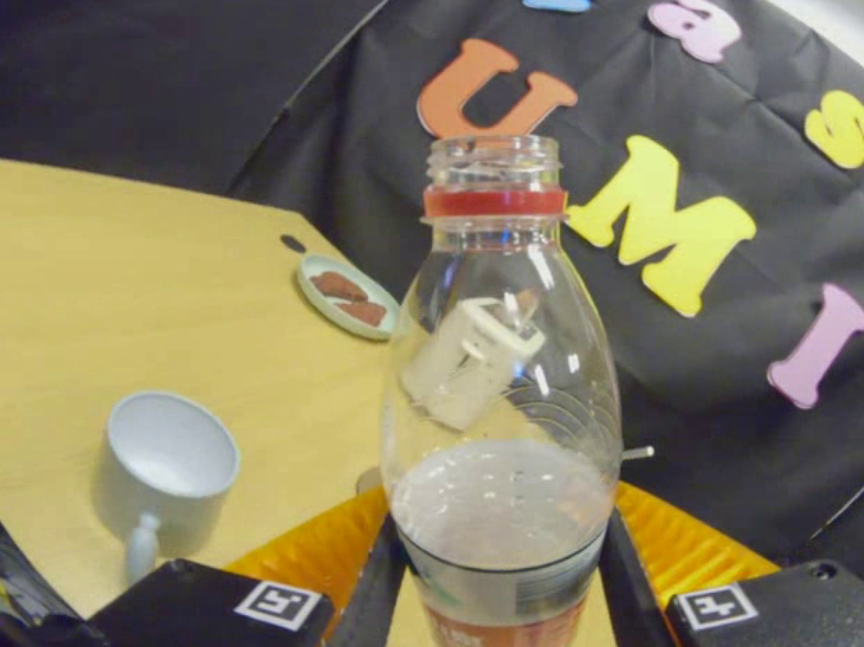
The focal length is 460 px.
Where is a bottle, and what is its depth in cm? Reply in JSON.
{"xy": [497, 463], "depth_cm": 9.2}
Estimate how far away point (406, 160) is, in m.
0.942
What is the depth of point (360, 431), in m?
0.452
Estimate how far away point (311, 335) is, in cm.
56.9
